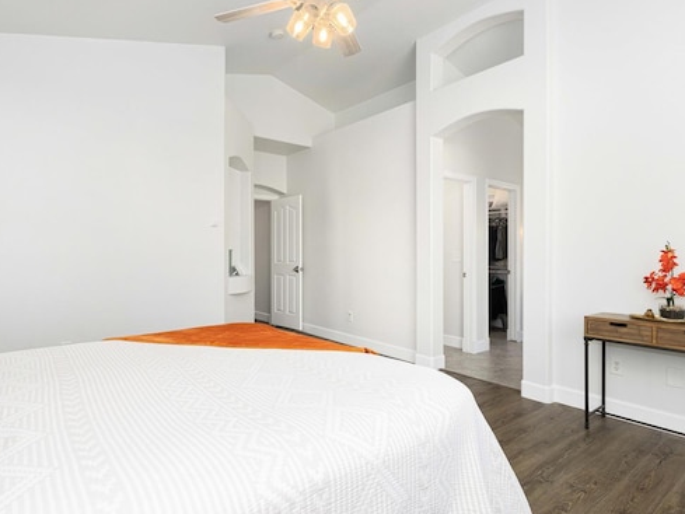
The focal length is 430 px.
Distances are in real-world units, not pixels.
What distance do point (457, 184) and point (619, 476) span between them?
3597 mm

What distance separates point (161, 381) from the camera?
4.78 feet

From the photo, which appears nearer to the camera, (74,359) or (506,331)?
(74,359)

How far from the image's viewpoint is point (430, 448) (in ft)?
4.01

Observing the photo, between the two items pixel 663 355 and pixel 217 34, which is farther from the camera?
pixel 217 34

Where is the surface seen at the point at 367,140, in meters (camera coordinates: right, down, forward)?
(0.28, -1.35, 4.97)

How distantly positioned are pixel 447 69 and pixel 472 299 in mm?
2497

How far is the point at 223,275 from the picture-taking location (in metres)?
4.05

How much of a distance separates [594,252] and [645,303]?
44 cm

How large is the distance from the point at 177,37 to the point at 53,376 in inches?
130

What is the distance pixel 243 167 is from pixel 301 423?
178 inches

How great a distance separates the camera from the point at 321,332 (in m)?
5.70

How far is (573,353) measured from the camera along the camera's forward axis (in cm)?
319

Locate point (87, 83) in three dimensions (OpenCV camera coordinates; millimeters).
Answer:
(-2181, -1485, 3572)

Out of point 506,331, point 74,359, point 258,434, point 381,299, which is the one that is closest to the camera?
point 258,434

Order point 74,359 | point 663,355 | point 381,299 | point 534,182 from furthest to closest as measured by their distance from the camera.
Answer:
point 381,299
point 534,182
point 663,355
point 74,359

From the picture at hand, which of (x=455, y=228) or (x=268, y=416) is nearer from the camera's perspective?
(x=268, y=416)

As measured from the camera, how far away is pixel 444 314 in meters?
5.35

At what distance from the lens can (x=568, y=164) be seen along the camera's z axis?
3.21 m

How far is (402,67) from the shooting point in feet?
15.7

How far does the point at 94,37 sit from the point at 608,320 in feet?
14.7

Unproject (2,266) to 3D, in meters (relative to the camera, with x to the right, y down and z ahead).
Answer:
(-2.71, 0.08, 3.32)

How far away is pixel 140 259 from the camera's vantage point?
12.4ft
